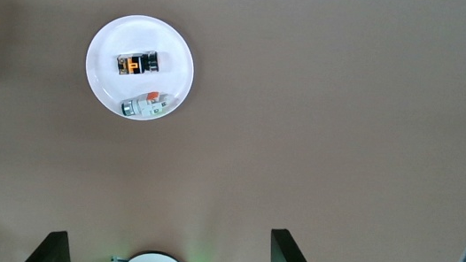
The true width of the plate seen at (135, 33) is 0.18 m.
